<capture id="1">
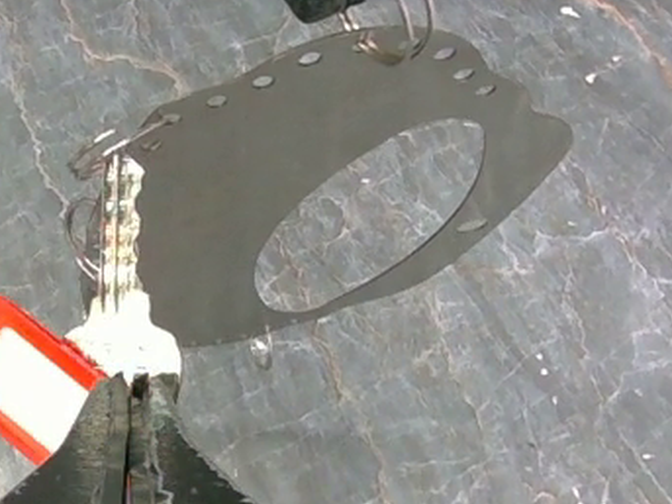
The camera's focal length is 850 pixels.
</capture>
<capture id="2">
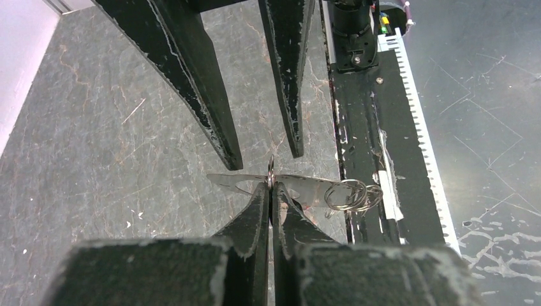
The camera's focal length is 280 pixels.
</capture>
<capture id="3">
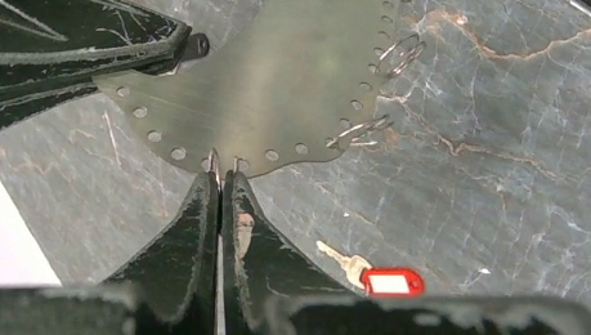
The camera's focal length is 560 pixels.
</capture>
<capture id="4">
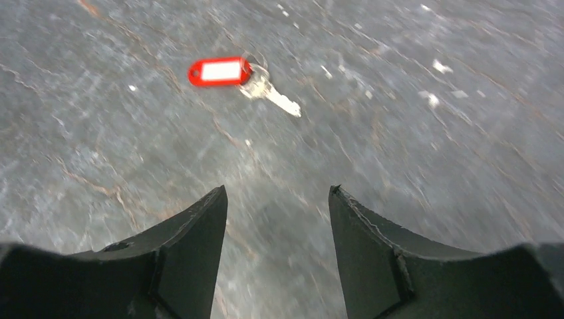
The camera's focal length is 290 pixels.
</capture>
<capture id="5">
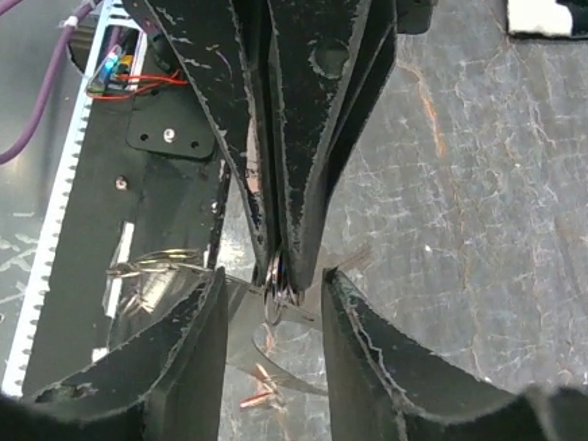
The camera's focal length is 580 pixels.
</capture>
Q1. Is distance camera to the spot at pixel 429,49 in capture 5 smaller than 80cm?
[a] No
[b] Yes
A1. [b]

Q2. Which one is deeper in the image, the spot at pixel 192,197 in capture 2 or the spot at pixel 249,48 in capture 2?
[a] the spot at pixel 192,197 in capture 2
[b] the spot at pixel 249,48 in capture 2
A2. [b]

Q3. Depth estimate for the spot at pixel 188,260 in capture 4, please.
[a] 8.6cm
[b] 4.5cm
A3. [a]

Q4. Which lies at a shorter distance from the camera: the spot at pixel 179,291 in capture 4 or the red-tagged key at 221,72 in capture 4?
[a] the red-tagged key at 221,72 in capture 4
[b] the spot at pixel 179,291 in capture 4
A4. [b]

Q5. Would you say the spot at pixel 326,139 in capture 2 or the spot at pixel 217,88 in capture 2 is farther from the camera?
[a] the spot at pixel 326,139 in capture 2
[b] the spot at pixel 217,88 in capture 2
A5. [a]

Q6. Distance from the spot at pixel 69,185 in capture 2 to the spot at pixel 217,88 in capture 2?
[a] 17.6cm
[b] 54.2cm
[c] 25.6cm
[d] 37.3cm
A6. [b]

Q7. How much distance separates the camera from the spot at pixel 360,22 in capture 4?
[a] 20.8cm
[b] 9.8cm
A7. [a]

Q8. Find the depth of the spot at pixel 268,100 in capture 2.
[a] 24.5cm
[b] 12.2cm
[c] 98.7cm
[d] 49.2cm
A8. [d]

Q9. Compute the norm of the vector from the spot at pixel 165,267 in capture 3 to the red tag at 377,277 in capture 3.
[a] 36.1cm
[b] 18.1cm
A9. [a]

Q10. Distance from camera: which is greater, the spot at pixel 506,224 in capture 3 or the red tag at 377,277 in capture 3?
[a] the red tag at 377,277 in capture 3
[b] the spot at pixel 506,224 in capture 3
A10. [a]

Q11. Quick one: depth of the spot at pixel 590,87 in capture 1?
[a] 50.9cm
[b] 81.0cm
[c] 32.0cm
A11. [a]

